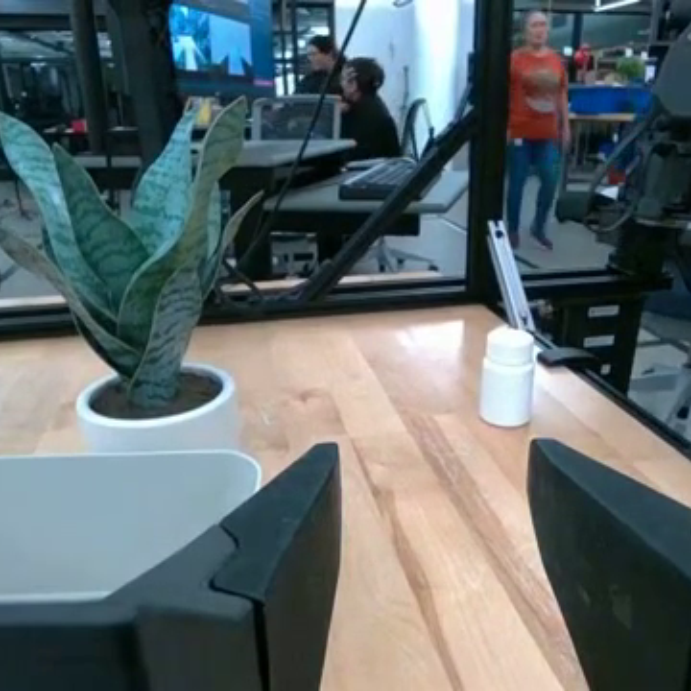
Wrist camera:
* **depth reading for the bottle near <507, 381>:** 0.479 m
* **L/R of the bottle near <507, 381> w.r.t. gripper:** right
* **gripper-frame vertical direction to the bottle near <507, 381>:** down
